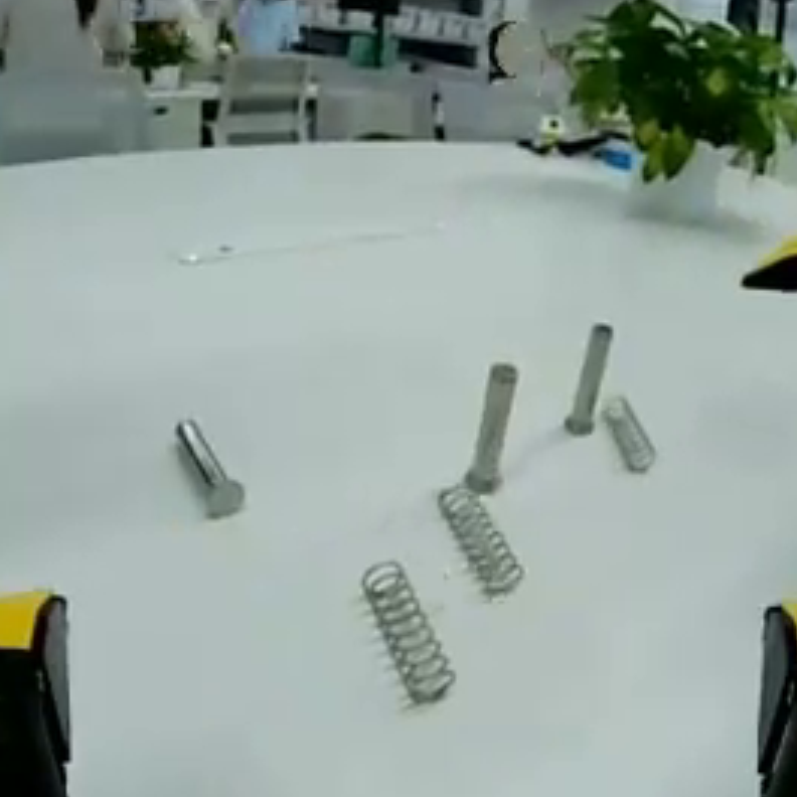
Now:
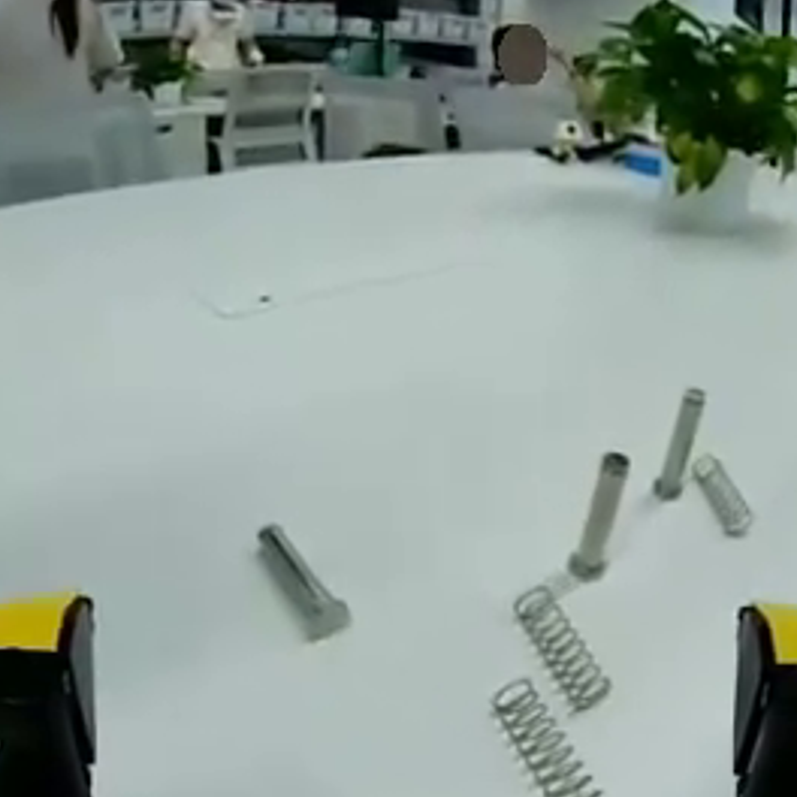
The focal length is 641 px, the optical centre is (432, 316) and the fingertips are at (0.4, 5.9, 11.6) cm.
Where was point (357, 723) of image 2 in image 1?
[237, 590]
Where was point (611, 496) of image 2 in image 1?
[501, 409]
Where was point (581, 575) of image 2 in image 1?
[476, 488]
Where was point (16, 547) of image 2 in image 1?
out of view
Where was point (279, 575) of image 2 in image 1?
[188, 463]
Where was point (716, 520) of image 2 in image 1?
[620, 455]
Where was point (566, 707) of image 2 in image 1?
[475, 593]
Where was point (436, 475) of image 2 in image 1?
[354, 397]
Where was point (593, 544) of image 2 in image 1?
[487, 461]
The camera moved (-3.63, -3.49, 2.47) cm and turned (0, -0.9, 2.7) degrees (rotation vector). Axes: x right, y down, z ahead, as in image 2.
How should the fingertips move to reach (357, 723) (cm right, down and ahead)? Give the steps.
Same point in image 1: (237, 590)
Lens distortion: too large to triangulate
Estimated depth ≈ 18.2 cm
Right of the camera ≈ -2.5 cm
Down from the camera ≈ 13.6 cm
Offset = (right, down, depth) - fingertips = (-2.5, 13.6, 18.2) - (0.4, 5.9, 11.6) = (-2.9, 7.7, 6.6) cm
Between the fingers? no
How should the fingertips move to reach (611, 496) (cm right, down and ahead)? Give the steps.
Same point in image 1: (501, 409)
Lens distortion: too large to triangulate
Estimated depth ≈ 23.7 cm
Right of the camera ≈ 7.0 cm
Down from the camera ≈ 7.1 cm
Offset = (right, down, depth) - fingertips = (7.0, 7.1, 23.7) - (0.4, 5.9, 11.6) = (6.6, 1.2, 12.1) cm
Between the fingers? no
